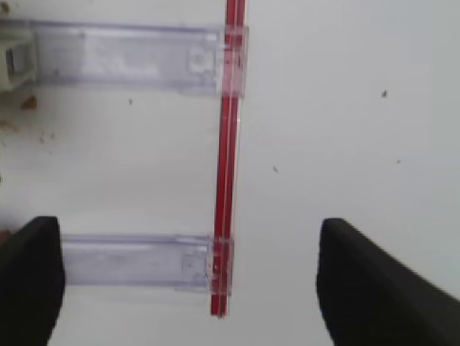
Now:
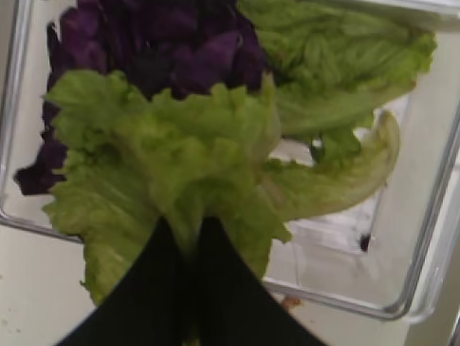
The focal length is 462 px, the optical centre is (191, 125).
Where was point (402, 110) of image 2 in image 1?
out of view
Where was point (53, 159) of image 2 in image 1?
out of view
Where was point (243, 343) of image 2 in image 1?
on the gripper
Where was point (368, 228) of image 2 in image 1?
out of view
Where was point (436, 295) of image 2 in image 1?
out of view
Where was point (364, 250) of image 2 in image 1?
out of view
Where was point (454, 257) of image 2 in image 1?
out of view
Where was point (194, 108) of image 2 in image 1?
out of view
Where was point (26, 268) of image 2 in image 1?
out of view
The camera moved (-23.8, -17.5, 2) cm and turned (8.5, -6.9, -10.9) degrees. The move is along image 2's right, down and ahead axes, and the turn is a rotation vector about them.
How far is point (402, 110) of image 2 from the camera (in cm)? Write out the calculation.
Match in image 1: out of view, so can't triangulate
Depth by eye: about 23.0 cm
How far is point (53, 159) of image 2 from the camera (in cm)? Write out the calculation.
Match in image 1: out of view, so can't triangulate
Depth by eye: about 23.9 cm
